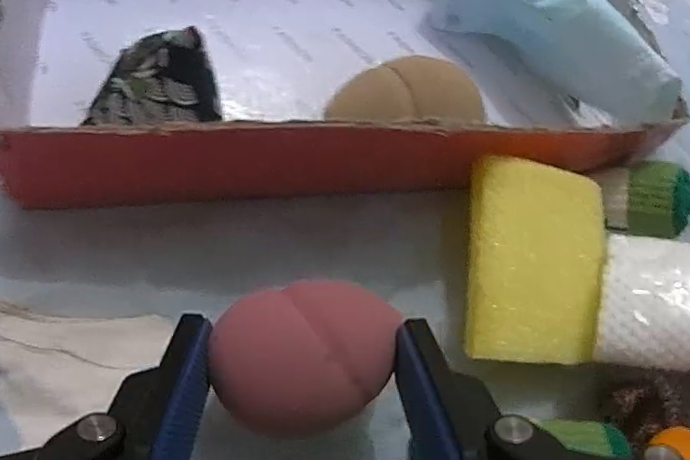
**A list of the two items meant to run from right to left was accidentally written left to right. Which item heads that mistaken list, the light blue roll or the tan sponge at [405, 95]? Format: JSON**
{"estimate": "the tan sponge"}

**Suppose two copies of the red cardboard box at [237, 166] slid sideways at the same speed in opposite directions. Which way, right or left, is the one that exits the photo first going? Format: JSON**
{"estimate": "left"}

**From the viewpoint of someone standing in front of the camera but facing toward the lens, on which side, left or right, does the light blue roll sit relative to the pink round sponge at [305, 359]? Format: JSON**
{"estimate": "left"}

